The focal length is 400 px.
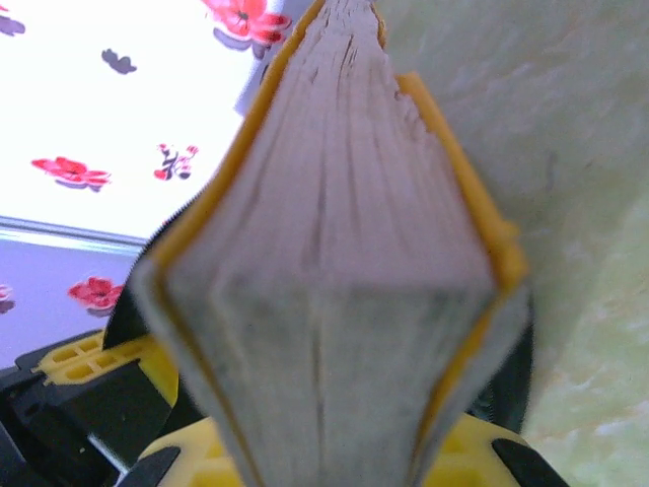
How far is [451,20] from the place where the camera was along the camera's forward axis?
0.353 m

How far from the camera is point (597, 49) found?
0.251 metres

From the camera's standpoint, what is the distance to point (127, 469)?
0.179 m

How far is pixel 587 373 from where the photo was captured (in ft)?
0.748

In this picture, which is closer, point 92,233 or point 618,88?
point 618,88

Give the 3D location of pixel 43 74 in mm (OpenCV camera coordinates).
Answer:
(-369, -220, 507)

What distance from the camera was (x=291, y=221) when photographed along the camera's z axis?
55 millimetres

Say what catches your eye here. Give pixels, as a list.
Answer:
- yellow book [335, 233]

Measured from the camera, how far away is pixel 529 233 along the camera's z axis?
268 mm

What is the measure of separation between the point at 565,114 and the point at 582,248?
0.092 metres

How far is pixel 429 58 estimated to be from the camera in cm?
36.9

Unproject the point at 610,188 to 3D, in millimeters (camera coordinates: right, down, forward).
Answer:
(169, -33, 233)

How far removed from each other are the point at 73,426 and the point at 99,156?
60.1 cm

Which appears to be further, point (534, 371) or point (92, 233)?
point (92, 233)

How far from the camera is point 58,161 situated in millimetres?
649

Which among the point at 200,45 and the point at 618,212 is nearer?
the point at 618,212

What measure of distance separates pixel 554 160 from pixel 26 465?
318mm

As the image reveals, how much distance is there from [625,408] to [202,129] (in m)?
0.616
